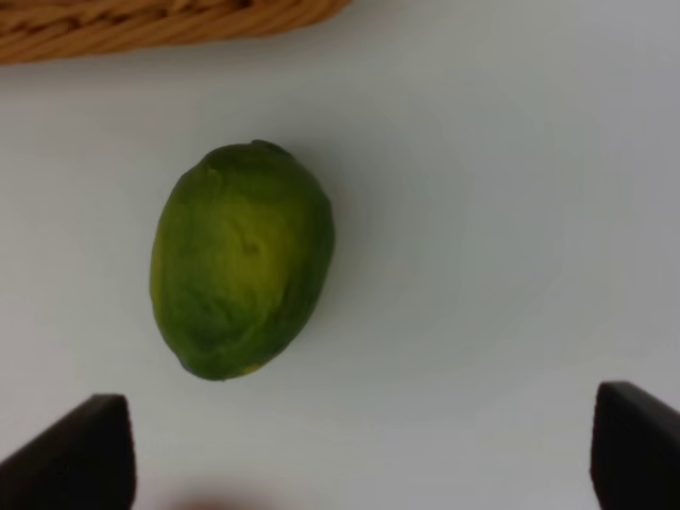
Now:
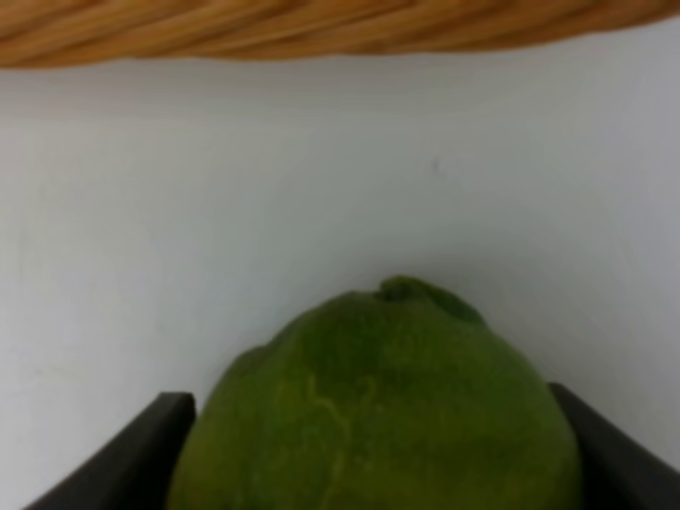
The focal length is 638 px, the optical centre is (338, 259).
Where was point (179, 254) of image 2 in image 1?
[154, 162]
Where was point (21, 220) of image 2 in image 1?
[66, 153]
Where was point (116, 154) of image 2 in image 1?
[115, 112]
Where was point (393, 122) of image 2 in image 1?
[262, 81]
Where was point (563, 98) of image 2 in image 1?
[348, 60]
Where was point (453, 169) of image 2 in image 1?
[295, 103]
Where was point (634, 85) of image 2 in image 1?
[383, 50]
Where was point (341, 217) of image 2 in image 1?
[239, 134]
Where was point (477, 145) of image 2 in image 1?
[306, 89]
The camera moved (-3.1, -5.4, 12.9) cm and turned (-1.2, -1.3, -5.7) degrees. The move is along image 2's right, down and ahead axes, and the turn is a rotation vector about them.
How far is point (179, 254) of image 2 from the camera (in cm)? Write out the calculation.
Match in image 1: (154, 162)
Lens distortion: small
Without the rotation = (154, 162) rotated by (1.2, 1.3, 5.7) degrees = (180, 132)
Disparity in y = 132 - 254 = -122 px
Pixels from centre = 132 - 259 = -127 px
Depth = (focal length * move down - pixels from centre * move ahead) / disparity = (638 * (-5.4) - (-127) * 12.9) / (-122) = (-3445.2 - (-1638.3)) / (-122) = -1806.9 / (-122) = 14.8 cm
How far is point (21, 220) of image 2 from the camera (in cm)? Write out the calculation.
Match in image 1: (66, 153)
Lens distortion: small
Without the rotation = (66, 153) rotated by (1.2, 1.3, 5.7) degrees = (94, 115)
Disparity in y = 115 - 220 = -105 px
Pixels from centre = 115 - 259 = -144 px
Depth = (focal length * move down - pixels from centre * move ahead) / disparity = (638 * (-5.4) - (-144) * 12.9) / (-105) = (-3445.2 - (-1857.6)) / (-105) = -1587.6 / (-105) = 15.1 cm
